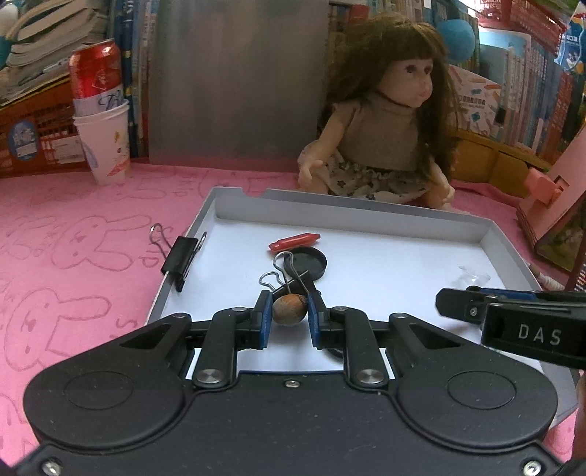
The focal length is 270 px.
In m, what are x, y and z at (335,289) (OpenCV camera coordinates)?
(0.033, 0.044, 0.201)

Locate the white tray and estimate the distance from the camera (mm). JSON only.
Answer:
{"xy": [366, 205], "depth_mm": 245}

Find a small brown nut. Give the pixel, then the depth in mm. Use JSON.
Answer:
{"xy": [289, 314], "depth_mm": 145}

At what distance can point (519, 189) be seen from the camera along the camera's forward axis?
1.227 ft

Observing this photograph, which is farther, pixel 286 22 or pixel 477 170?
pixel 477 170

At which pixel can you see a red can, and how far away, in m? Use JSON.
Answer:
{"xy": [96, 72], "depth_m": 0.202}

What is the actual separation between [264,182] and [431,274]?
21.2 cm

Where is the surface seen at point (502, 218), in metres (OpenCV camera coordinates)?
(0.325, -0.020, 0.330)

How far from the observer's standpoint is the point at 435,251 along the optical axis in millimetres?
247

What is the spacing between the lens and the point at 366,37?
0.695 feet

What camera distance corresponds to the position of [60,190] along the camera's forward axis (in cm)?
27.2

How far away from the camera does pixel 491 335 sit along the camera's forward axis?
3.74 inches

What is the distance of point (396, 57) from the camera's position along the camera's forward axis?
211 millimetres

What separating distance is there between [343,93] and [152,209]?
239mm

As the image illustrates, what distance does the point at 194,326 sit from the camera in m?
0.092

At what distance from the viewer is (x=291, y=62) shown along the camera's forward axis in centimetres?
30.4

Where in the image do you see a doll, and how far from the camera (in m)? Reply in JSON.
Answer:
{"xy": [385, 128], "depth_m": 0.276}

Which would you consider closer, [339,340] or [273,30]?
[339,340]

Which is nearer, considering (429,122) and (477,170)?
(429,122)

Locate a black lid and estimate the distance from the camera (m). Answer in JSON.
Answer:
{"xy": [308, 262], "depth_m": 0.212}

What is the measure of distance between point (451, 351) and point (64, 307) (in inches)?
9.45
